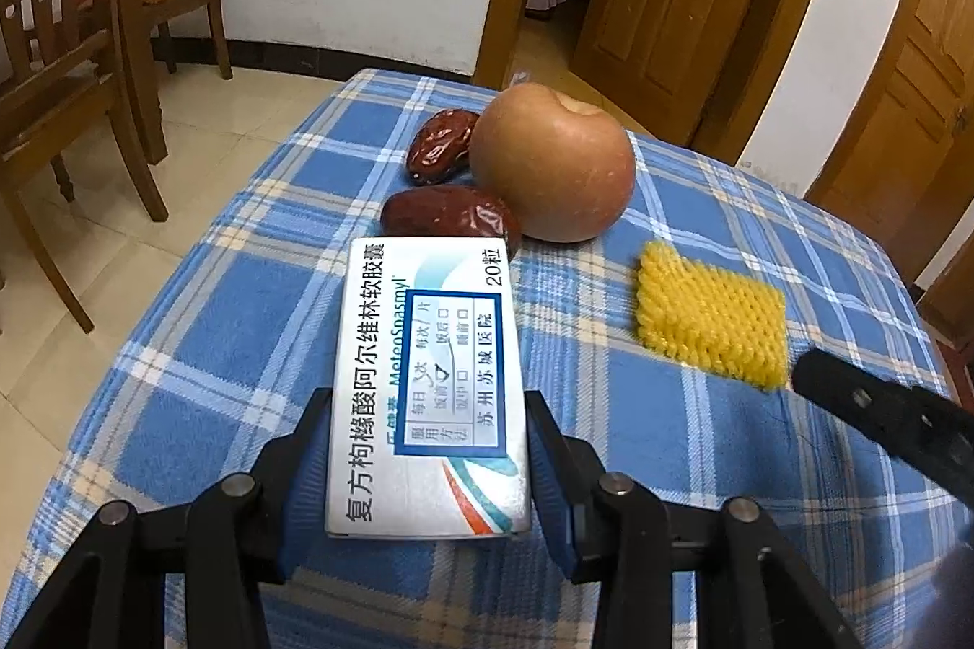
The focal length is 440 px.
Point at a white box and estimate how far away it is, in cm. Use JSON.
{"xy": [428, 419], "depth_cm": 10.6}
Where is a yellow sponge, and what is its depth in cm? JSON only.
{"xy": [709, 318], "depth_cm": 15.9}
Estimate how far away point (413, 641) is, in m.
0.089
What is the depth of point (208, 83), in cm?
145.9
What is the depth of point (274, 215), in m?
0.186
